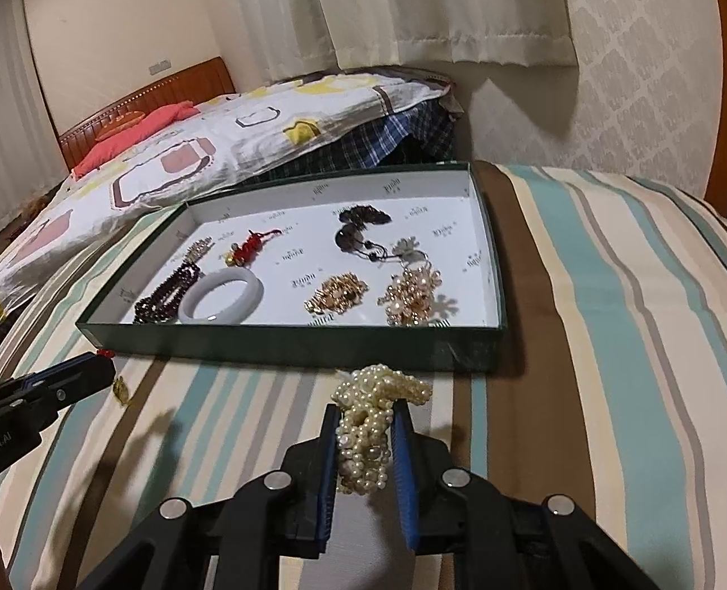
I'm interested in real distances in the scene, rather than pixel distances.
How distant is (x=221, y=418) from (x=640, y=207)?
1.340ft

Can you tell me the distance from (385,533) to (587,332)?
0.156 meters

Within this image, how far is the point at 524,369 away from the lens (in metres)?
0.164

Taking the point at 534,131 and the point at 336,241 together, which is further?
the point at 534,131

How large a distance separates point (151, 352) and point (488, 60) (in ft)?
2.894

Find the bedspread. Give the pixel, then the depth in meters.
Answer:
(628,338), 0.163 meters

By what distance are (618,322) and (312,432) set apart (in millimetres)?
195

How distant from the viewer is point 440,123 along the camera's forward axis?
895 millimetres

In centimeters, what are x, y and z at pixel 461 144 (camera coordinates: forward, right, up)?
(96.1, 29.9, 46.9)

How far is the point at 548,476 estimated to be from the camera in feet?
0.390

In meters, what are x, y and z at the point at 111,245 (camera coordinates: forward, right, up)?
(0.456, -0.415, 0.093)

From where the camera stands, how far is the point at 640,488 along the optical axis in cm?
9.9

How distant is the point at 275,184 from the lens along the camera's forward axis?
0.348 meters

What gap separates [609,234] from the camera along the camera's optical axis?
243mm

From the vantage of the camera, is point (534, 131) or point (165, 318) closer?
point (165, 318)

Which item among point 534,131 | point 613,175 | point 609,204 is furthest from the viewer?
point 534,131

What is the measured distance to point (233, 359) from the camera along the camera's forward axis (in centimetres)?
20.3

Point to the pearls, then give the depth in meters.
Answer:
(370, 417), 0.105 meters

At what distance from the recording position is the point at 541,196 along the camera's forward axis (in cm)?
29.1
